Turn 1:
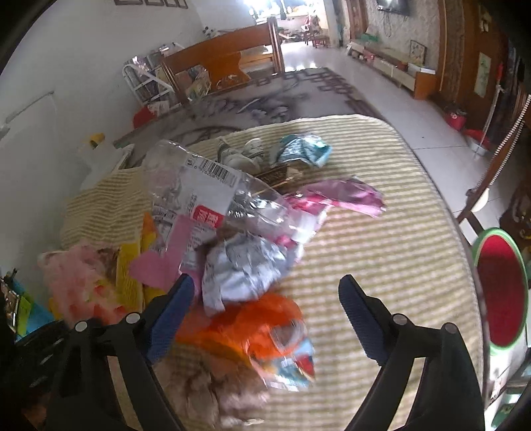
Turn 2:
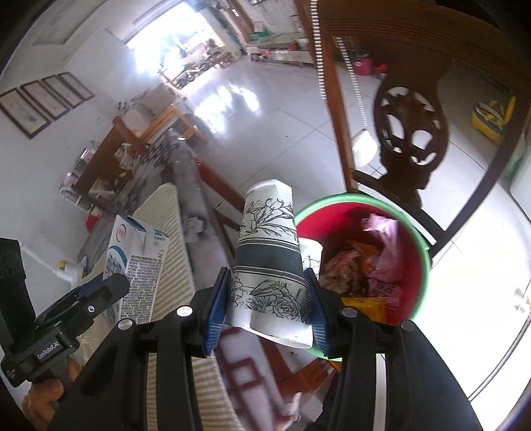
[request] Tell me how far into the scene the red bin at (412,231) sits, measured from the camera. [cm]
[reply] 24.0 cm.
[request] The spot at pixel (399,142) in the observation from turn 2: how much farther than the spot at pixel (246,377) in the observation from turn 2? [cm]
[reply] 13.2 cm.
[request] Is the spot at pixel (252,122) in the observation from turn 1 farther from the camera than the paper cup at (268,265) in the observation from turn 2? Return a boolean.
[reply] True
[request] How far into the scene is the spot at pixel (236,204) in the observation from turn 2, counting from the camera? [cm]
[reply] 101.4 cm.
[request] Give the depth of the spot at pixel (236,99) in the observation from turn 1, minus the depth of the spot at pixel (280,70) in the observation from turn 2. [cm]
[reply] -169.9 cm.
